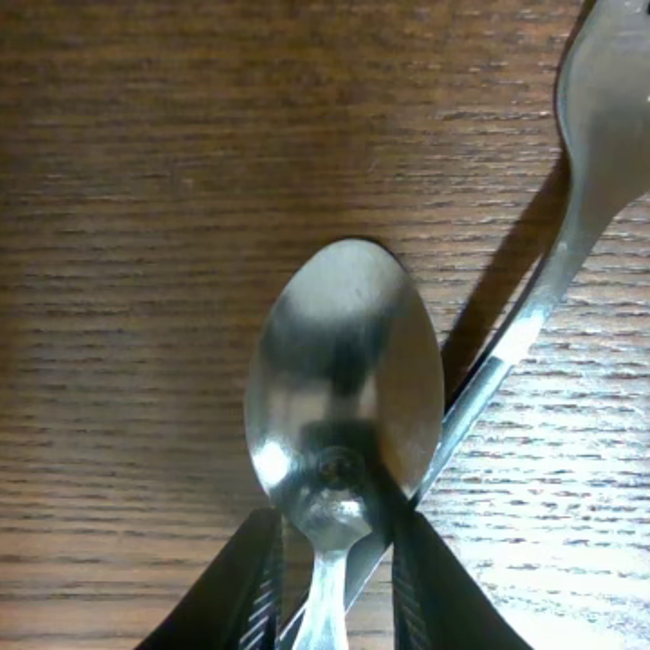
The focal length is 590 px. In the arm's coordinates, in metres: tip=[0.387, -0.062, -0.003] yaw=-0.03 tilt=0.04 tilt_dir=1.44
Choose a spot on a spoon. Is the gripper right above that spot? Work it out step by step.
Spoon: at (345, 378)
Going straight down, the gripper lands at: (329, 537)
Offset right in the image ≈ 0.002 m
Offset up in the image ≈ 0.027 m
Image right, in the arm's axes = (cos(yaw), sin(yaw)) = (cos(-0.03), sin(-0.03)) = (1.000, -0.030)
Image up, in the arm's axes = (-sin(yaw), cos(yaw)) = (0.030, 1.000)
Move = offset right × image right + offset up × image up = 0.002 × (1.000, -0.030) + 0.027 × (0.030, 1.000) = (0.003, 0.027) m
Goal = tip + move = (0.387, -0.062) + (0.003, 0.027) = (0.390, -0.035) m
Length of the move = √(0.003² + 0.027²) = 0.027 m
Lined up (within 0.02 m)? 0.027 ≥ 0.02, so no
